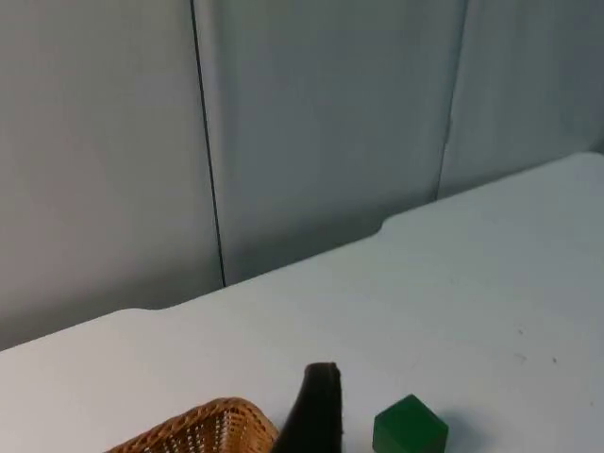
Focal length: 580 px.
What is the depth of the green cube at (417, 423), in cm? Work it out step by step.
Real span: about 6.5 cm
Edge pixels: (374, 423), (445, 423)
Apparent span = 445 - 374 = 71 px
Depth = focal length * real span / apparent span = 580 * 6.5 / 71 = 53.1 cm
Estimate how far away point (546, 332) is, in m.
0.704
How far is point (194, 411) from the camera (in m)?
0.530
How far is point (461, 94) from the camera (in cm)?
91.2
